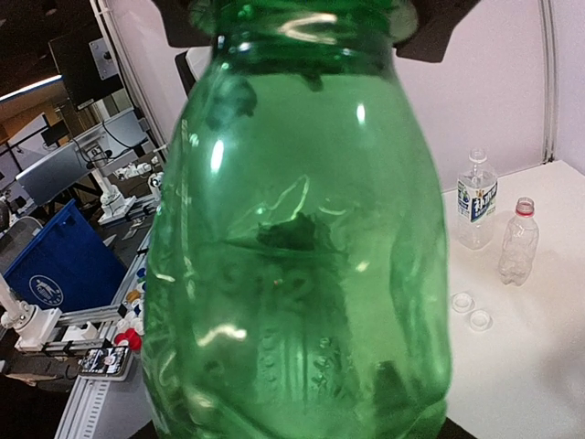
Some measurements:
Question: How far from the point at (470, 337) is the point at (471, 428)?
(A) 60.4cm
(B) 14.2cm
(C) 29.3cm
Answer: (B)

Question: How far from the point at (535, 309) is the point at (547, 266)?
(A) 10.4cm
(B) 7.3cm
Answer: (A)

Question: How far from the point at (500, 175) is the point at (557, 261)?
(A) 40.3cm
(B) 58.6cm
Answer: (A)

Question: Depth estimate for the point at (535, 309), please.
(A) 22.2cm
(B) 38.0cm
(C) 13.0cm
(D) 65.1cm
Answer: (B)

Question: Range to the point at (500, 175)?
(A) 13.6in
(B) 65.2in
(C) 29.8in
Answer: (C)

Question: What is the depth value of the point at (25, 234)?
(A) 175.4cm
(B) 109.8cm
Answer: (B)

